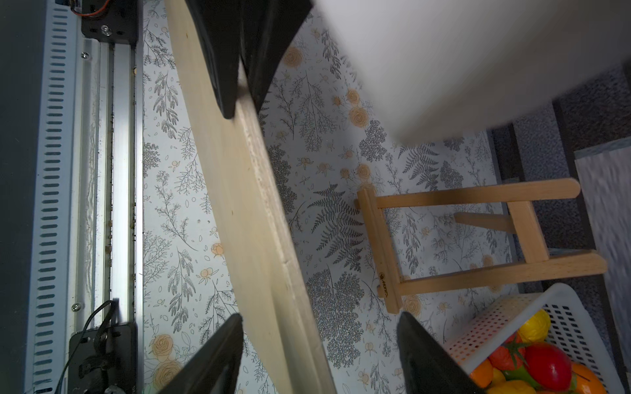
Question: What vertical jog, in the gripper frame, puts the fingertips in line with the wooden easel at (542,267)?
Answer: 3.1 inches down.

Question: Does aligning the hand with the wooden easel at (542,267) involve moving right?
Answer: Yep.

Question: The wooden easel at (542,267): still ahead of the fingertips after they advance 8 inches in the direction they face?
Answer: Nope.

